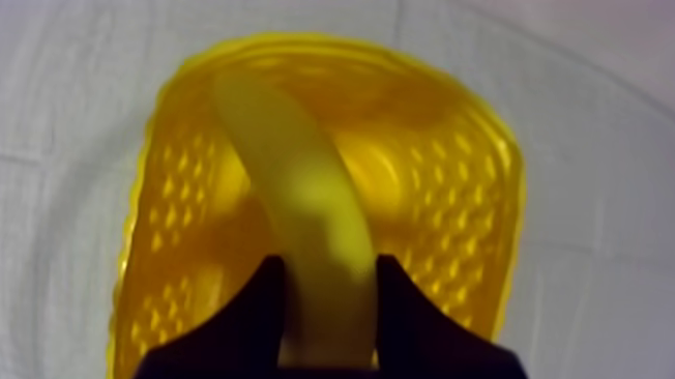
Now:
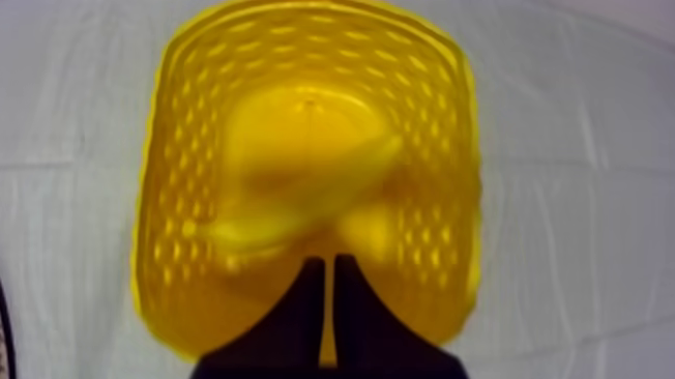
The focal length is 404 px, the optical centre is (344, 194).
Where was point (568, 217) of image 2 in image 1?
[559, 299]
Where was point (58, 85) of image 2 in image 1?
[32, 60]
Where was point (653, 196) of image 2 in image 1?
[641, 282]
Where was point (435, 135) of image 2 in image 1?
[461, 227]
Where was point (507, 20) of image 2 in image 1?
[552, 75]
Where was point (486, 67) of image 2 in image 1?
[519, 128]
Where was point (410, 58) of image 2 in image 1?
[456, 135]
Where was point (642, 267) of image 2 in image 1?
[612, 350]
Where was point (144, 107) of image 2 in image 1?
[128, 110]
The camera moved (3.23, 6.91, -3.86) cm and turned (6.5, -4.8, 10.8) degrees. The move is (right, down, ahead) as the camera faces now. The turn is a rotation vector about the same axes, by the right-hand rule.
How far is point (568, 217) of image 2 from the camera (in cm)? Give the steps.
Same point in image 1: (559, 299)
Lens distortion: too large to triangulate
Estimated depth ≈ 33.5 cm
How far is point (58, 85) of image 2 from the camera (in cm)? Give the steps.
Same point in image 1: (32, 60)
Lens distortion: too large to triangulate
Estimated depth ≈ 28.7 cm
